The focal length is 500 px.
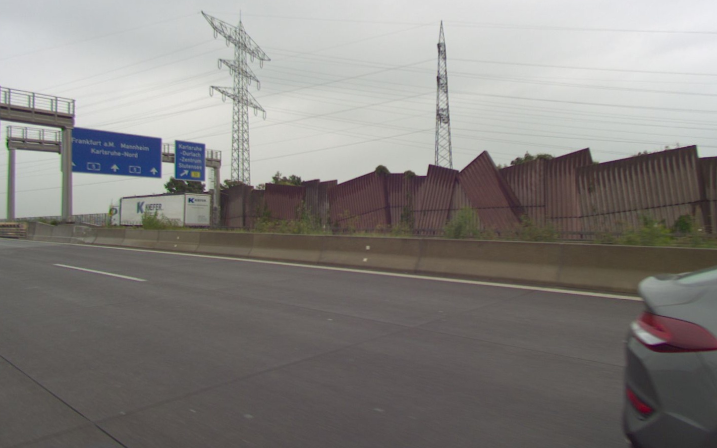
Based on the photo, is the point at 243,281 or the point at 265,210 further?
the point at 265,210

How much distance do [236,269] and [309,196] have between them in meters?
34.4

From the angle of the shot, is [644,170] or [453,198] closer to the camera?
[644,170]

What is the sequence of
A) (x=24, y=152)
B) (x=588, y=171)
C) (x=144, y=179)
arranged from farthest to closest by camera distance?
(x=144, y=179) > (x=24, y=152) > (x=588, y=171)

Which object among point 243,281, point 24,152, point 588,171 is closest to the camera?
point 243,281

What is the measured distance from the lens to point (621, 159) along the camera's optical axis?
2837 centimetres

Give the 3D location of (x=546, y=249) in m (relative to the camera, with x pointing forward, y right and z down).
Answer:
(9.95, 3.77, 0.50)

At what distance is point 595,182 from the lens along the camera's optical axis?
96.4 ft

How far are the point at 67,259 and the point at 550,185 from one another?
26.3m

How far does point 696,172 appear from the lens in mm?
25829

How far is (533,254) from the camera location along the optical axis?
1014 cm

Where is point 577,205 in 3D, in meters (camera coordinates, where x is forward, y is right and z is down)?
(30.27, 13.49, -1.14)

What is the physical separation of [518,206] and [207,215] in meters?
26.3

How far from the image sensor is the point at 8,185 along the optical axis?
4404 cm

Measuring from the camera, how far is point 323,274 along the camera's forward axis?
12138 mm

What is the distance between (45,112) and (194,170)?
73.7ft

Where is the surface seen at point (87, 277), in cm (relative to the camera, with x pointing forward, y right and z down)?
(1235, -645, 124)

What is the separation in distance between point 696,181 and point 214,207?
36.0 metres

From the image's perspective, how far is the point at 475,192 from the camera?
3499 cm

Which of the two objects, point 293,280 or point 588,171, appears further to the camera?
point 588,171

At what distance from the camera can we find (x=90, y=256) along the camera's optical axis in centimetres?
1933

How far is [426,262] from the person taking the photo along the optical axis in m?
11.9

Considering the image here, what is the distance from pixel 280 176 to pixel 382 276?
58477 millimetres
